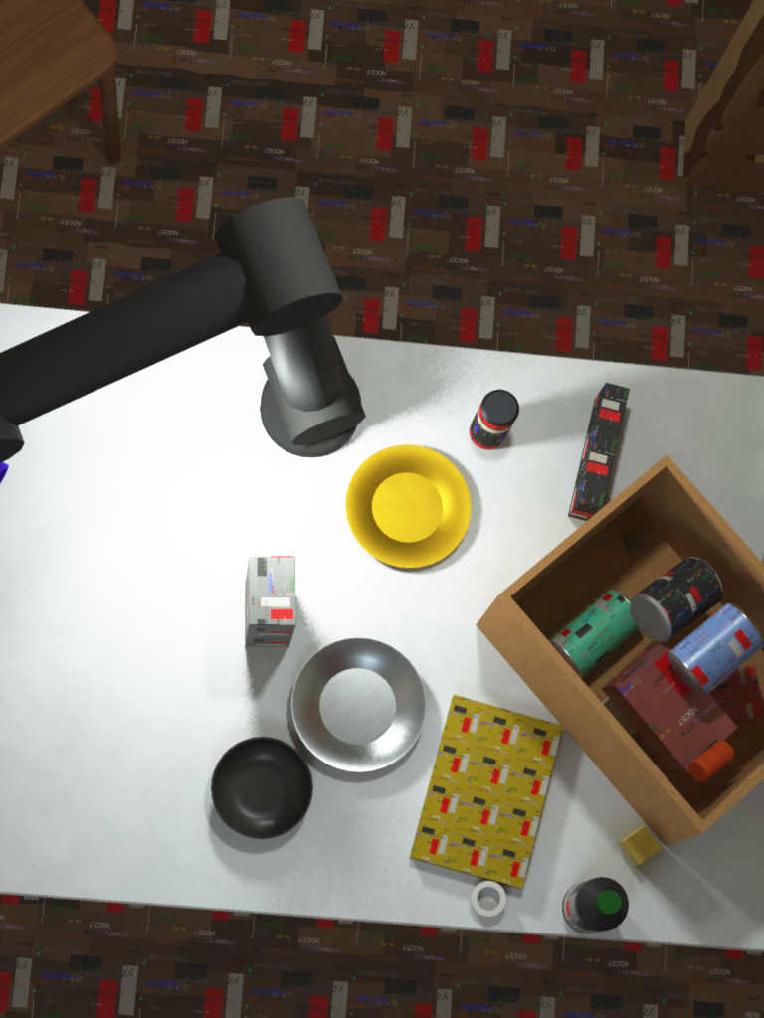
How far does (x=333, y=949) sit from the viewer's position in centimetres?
380.4

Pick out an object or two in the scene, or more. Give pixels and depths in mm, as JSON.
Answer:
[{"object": "book", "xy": [486, 791], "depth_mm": 2949}, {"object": "box", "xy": [668, 709], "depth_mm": 2869}]

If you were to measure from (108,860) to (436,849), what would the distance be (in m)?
0.44

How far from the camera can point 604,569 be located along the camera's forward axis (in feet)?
10.01

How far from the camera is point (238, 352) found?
307.7cm

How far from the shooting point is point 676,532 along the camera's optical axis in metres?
3.01

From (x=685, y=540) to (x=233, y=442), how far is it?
0.65m

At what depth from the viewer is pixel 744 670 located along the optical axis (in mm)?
3006

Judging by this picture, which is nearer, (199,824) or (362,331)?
(199,824)

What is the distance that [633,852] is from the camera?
9.612ft

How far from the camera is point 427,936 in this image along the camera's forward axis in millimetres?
3824

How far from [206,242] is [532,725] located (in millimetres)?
1465

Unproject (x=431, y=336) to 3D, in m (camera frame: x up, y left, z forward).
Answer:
(0.325, -0.093, 4.076)

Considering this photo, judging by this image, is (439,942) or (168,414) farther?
(439,942)

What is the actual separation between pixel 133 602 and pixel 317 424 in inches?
14.15

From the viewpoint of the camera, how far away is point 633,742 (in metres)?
2.78

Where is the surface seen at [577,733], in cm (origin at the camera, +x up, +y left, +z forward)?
(-30.6, -26.6, 295.2)

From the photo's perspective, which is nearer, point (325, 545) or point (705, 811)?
point (705, 811)
